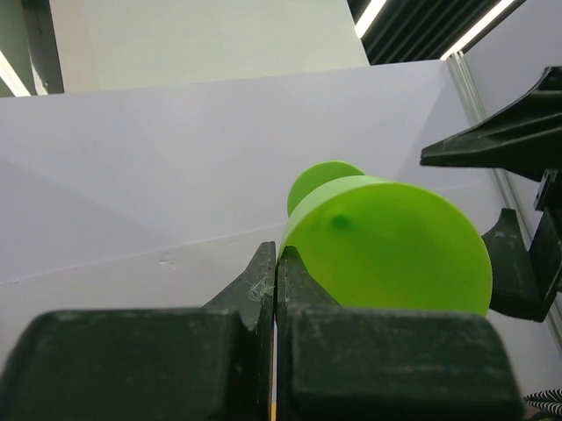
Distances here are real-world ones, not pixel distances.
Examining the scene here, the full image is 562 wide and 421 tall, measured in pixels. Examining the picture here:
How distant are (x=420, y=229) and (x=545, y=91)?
12.6 cm

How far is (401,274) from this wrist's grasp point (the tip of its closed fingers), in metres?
0.07

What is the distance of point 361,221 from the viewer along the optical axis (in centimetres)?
17.7

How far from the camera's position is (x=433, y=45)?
2.77 metres

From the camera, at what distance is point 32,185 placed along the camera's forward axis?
622 millimetres

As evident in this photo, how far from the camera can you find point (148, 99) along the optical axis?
0.72 meters

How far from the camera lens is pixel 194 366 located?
3.1cm

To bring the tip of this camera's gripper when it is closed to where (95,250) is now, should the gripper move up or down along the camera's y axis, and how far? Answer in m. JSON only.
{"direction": "down", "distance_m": 0.053}

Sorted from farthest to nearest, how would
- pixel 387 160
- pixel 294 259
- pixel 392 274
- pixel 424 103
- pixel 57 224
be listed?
pixel 424 103 → pixel 387 160 → pixel 57 224 → pixel 392 274 → pixel 294 259

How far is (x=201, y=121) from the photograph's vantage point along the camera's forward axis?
28.97 inches

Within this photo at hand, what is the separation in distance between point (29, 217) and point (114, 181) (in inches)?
6.07

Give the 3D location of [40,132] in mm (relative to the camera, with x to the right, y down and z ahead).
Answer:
(-458, -150, 649)

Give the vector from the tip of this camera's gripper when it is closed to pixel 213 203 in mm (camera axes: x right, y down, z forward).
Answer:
(-134, -35, 550)

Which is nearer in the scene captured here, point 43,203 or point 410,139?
point 43,203

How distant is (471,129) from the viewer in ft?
0.64

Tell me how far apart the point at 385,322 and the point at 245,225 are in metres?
0.68

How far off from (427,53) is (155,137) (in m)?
2.84

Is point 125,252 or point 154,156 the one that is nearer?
point 125,252

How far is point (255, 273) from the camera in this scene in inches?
4.20

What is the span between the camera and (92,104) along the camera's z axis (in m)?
0.69

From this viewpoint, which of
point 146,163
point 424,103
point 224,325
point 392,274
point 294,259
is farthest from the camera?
point 424,103

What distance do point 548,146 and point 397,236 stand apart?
0.09m

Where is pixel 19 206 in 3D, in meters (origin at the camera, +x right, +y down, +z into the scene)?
(-0.466, -0.009, 0.607)

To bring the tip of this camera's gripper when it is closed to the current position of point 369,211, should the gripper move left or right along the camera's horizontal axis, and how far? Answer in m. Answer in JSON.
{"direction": "right", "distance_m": 0.046}

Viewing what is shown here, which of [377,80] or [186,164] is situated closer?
[186,164]

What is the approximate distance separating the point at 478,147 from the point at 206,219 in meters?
0.57

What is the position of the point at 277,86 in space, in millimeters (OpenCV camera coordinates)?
(-8, -292, 801)
